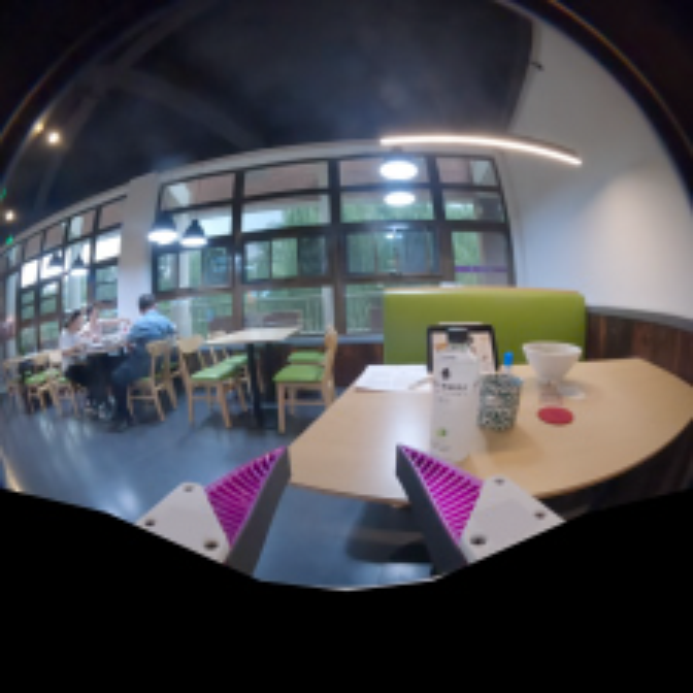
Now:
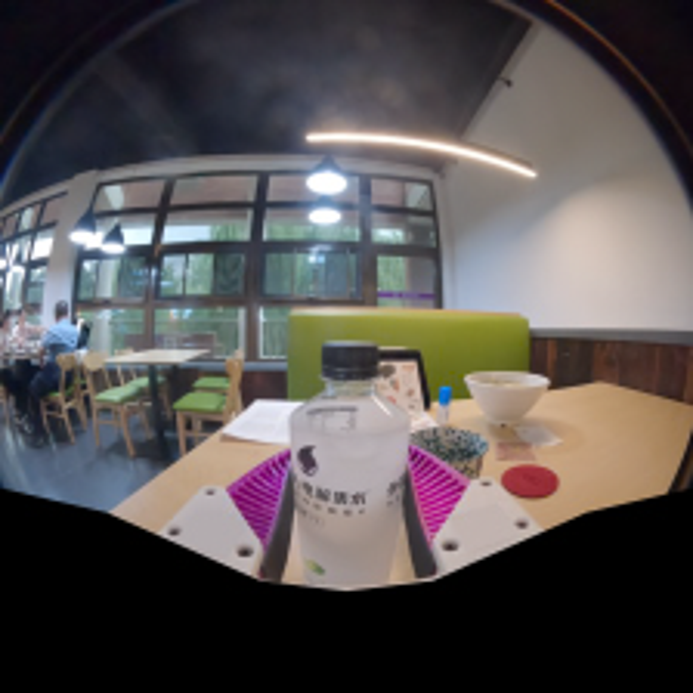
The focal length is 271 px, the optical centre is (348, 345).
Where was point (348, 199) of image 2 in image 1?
[418, 180]
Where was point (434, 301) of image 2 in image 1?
[507, 275]
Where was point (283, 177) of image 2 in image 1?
[352, 162]
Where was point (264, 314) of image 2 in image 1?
[348, 290]
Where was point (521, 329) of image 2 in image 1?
[578, 306]
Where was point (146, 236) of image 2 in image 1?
[225, 227]
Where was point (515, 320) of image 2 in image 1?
[573, 297]
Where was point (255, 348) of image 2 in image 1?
[343, 322]
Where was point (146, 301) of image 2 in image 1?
[233, 286]
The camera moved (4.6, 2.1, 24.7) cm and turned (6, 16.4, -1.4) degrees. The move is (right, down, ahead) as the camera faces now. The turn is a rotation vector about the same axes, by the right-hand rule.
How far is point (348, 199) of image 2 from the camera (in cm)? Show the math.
Same point in image 1: (418, 180)
Lens distortion: too large to triangulate
Depth by eye ≈ 307.6 cm
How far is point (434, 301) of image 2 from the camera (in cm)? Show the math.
Same point in image 1: (507, 275)
Lens distortion: too large to triangulate
Depth by eye ≈ 334.2 cm
